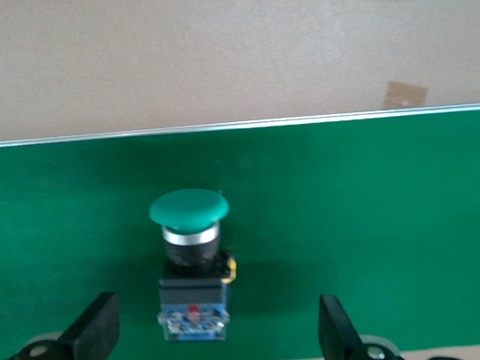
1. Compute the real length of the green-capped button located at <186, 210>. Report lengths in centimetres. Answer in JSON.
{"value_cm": 4.1}
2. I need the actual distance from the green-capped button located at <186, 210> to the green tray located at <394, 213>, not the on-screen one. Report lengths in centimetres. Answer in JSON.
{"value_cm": 11.5}
